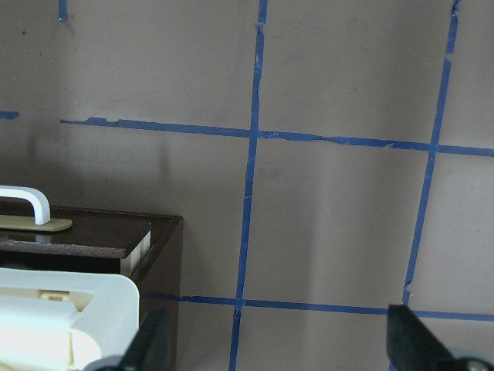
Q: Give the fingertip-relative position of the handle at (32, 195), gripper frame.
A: Left 23cm, up 3cm and forward 20cm
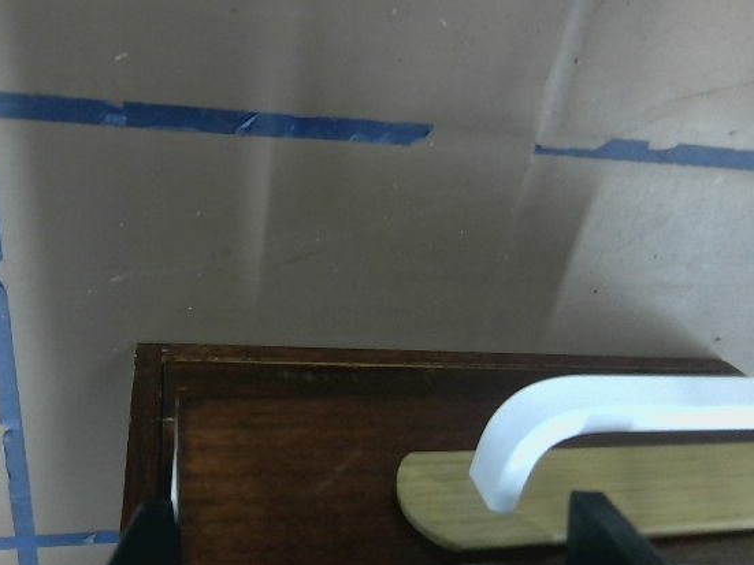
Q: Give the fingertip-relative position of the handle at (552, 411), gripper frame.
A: Right 6cm, up 2cm and forward 3cm
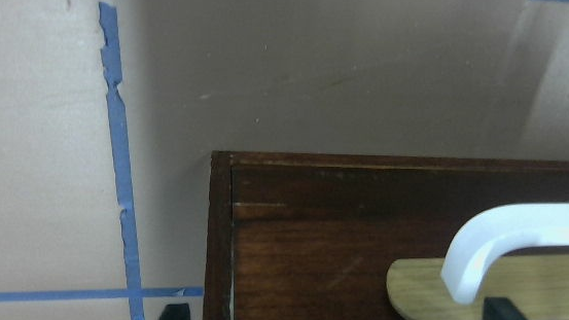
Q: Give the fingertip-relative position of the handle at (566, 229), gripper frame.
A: Right 10cm, up 2cm and forward 5cm
